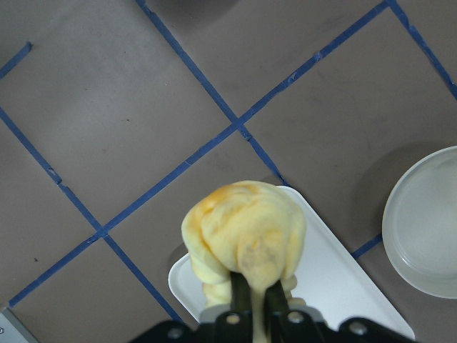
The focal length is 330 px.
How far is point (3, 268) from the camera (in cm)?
47.4
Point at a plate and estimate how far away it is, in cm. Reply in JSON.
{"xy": [419, 219], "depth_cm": 43.5}
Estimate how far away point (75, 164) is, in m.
0.45
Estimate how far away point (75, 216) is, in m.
0.46
